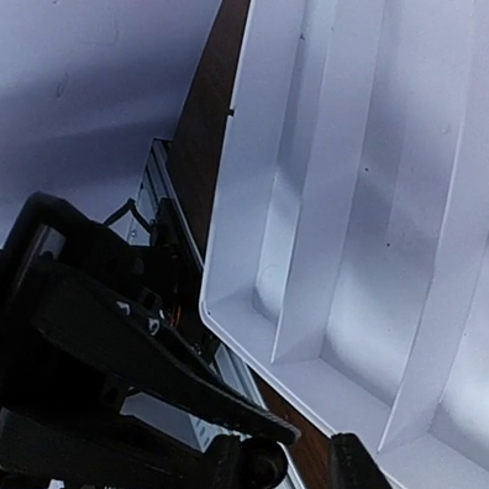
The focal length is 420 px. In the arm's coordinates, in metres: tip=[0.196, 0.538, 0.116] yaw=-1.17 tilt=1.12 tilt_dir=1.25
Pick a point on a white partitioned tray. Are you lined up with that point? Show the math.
White partitioned tray: pixel (437, 257)
Spot straight below the gripper: (485, 395)
Offset right in the image ≈ 0.004 m
Offset up in the image ≈ 0.053 m
Image right, in the arm's axes = (cos(yaw), sin(yaw)) = (cos(-1.17), sin(-1.17)) = (0.390, -0.921)
Image up, in the arm's axes = (-sin(yaw), cos(yaw)) = (0.921, 0.390)
Move = offset right · image right + offset up · image up = 0.004 · (0.390, -0.921) + 0.053 · (0.921, 0.390) = (0.050, 0.017) m
New position = tip + move = (0.196, 0.538) + (0.050, 0.017) = (0.246, 0.555) m
Distance to move = √(0.050² + 0.017²) = 0.053 m
Lined up (within 0.02 m)? 0.053 ≥ 0.02, so no
